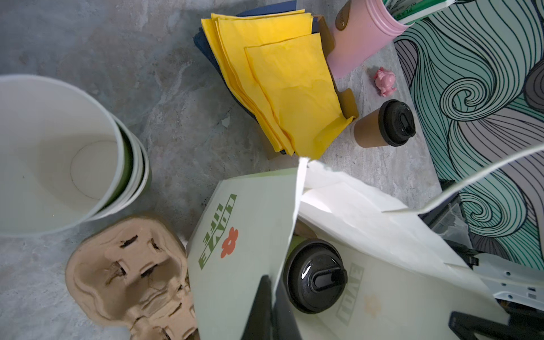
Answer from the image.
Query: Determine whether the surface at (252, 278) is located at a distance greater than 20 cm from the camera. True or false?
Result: false
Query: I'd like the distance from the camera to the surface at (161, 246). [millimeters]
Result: Looks like 252 mm.
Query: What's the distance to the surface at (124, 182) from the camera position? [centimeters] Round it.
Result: Its depth is about 15 cm.
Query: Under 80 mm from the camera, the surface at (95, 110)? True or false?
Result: false
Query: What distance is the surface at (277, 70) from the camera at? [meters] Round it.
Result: 0.33 m or so.
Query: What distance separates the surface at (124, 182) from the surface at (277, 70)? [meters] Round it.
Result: Close to 0.28 m.
